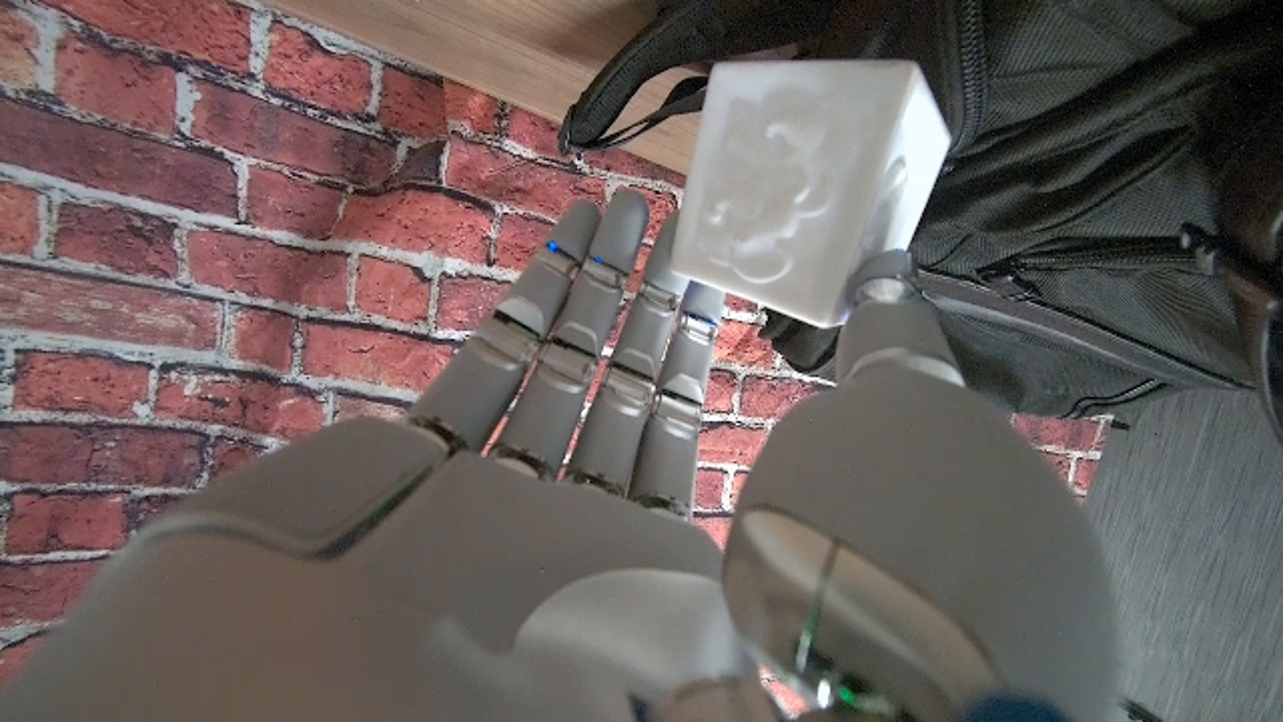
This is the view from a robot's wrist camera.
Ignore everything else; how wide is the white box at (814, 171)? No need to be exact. Around 6 cm across.
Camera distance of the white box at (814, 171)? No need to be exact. 10 cm.
